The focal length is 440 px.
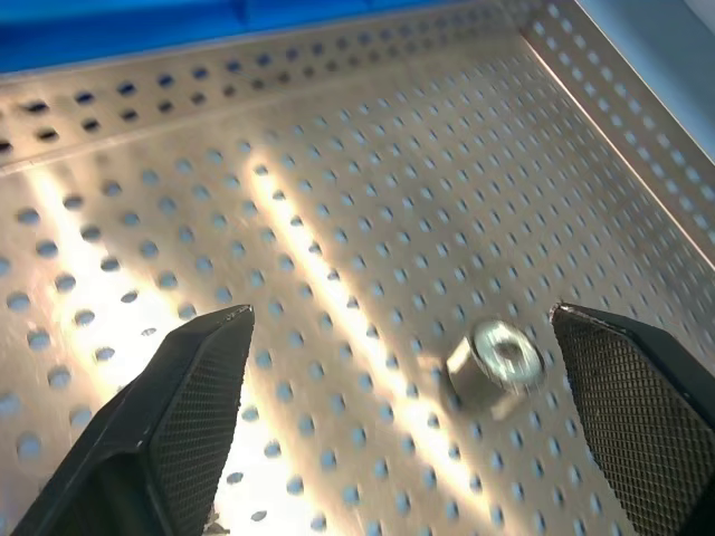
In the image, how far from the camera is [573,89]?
37.0 cm

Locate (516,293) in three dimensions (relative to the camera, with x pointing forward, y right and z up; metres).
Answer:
(0.265, 0.099, -0.015)

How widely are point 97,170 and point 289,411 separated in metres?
0.14

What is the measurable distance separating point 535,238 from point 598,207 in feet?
0.25

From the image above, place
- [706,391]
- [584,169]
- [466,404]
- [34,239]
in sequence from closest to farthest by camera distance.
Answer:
[706,391] → [34,239] → [466,404] → [584,169]

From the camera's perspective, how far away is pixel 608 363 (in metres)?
0.08

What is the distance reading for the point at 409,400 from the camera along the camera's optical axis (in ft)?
0.68

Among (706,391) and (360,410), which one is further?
(360,410)

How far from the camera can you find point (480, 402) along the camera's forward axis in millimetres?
199

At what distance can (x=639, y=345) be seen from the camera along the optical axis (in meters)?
0.07

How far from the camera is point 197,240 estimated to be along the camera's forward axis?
0.20 m

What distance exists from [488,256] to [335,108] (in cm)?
13.1

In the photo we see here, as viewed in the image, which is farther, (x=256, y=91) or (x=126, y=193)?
(x=256, y=91)

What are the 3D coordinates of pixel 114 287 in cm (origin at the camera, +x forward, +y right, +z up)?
(17.6, -9.6, -0.8)

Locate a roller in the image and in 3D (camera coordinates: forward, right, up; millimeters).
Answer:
(497,365), at (193, 64, -43)

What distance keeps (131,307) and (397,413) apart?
4.86 inches

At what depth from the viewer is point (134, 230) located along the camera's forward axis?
0.19m

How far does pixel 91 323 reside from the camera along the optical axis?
0.550 ft
